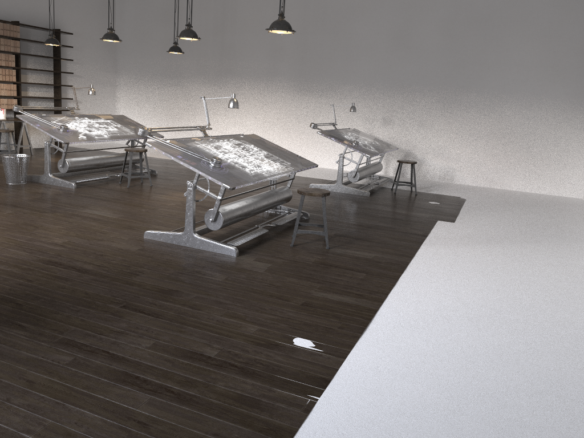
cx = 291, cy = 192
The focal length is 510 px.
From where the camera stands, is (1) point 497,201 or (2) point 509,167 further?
(2) point 509,167

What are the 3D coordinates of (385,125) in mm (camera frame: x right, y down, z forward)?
(1862, -1338, 10022)

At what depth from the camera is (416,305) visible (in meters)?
3.54

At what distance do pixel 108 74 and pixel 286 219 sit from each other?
8.64m

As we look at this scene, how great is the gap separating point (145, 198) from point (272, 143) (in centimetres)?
179

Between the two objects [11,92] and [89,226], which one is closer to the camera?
[89,226]

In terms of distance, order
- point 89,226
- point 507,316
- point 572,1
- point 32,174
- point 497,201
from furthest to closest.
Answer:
point 572,1 → point 497,201 → point 32,174 → point 89,226 → point 507,316

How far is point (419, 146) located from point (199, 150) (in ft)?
20.1

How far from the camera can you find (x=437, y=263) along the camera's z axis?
453cm

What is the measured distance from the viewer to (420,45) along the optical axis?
31.4ft

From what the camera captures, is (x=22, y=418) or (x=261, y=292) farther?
(x=261, y=292)

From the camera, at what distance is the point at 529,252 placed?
5.10 meters

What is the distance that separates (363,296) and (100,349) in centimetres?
181

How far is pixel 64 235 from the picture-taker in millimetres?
4608

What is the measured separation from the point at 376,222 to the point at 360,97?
4747 millimetres

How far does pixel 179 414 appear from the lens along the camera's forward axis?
7.06 feet

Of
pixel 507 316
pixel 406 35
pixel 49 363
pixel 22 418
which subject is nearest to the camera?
pixel 22 418

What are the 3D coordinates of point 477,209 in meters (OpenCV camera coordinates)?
(2.65, 0.24, 7.20)

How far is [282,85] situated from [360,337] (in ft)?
27.6

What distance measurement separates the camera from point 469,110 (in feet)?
30.8

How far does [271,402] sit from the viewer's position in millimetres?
2288

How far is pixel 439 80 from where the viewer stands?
9.51 metres

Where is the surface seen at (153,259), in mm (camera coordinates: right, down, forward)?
(-1133, 543, 4122)
